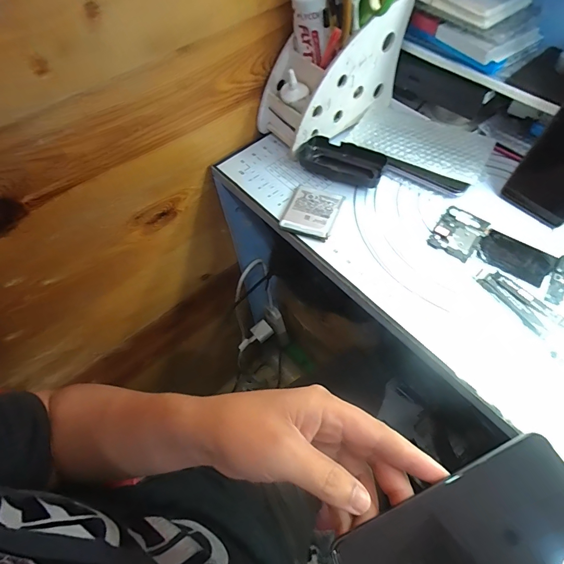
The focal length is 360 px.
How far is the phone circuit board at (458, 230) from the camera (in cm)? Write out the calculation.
Opposite edges: (436, 223), (478, 245)
Physical span ≈ 5.5 cm
Apparent span = √((478 - 436)² + (245 - 223)²) = 47 px
Distance from the camera = focal length × physical span / apparent span = 360 × 5.5 / 47 = 42.1 cm
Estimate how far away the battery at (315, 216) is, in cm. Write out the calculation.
Opposite edges: (320, 190), (301, 235)
Physical span ≈ 6.0 cm
Apparent span = √((320 - 301)² + (235 - 190)²) = 49 px
Distance from the camera = focal length × physical span / apparent span = 360 × 6.0 / 49 = 44.1 cm
